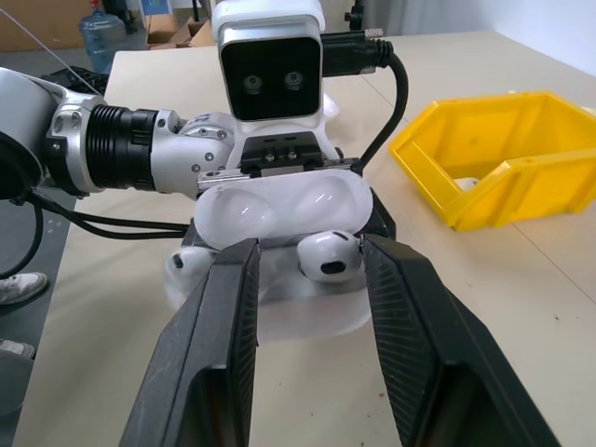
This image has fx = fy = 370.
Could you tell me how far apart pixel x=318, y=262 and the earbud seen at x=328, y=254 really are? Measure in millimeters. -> Around 4 mm, point to point.
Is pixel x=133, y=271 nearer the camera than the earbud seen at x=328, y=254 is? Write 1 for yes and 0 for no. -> 0
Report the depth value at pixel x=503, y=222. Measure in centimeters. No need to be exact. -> Pixel x=503, y=222 sits about 35 cm away.
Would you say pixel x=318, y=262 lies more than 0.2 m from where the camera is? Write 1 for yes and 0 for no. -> 0
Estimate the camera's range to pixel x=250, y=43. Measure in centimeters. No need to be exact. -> About 14 cm.
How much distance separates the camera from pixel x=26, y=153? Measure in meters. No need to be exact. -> I'd estimate 0.22 m.
